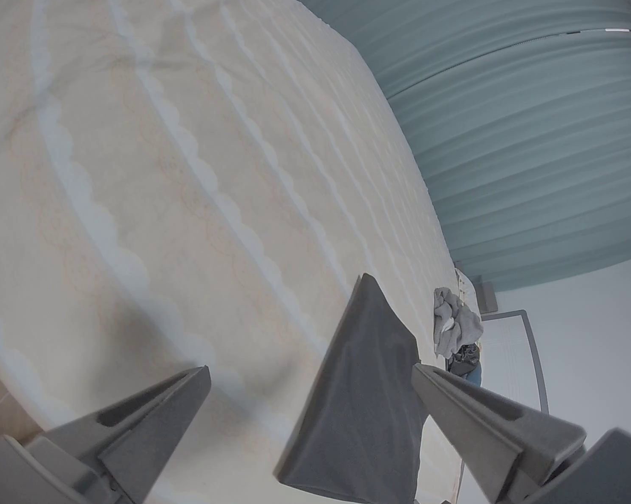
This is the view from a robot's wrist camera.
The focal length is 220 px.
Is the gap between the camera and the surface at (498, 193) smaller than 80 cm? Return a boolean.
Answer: False
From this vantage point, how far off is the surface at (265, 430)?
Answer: Approx. 12.1 cm.
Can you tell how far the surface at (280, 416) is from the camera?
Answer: Approx. 13.3 cm.
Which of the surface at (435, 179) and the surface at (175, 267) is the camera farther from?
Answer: The surface at (435, 179).
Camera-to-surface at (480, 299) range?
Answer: Approx. 146.4 cm.
